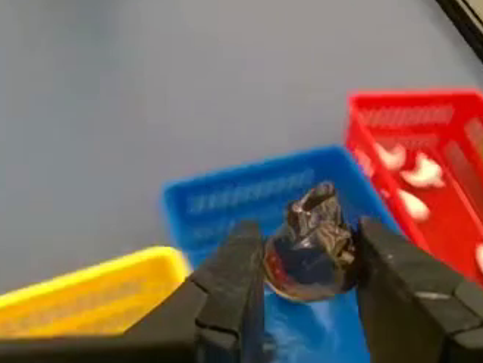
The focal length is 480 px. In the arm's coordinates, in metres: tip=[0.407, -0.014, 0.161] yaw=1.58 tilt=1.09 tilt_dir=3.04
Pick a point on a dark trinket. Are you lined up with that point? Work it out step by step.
Dark trinket: pixel (307, 249)
Going straight down, the gripper lands at: (307, 253)
Gap right in the image ≈ -0.003 m
Gap up in the image ≈ -0.005 m
Image right, in the arm's axes = (cos(yaw), sin(yaw)) = (cos(1.58), sin(1.58)) = (-0.009, 1.000)
Image up, in the arm's axes = (-sin(yaw), cos(yaw)) = (-1.000, -0.009)
Move = gap right * image right + gap up * image up = -0.003 * (-0.009, 1.000) + (-0.005) * (-1.000, -0.009) = (0.005, -0.003) m
New position = tip + move = (0.407, -0.014) + (0.005, -0.003) = (0.412, -0.017) m
Distance to move = sqrt(0.005^2 + (-0.003)^2) = 0.006 m
Lined up (within 0.02 m)? 0.006 < 0.02, so yes
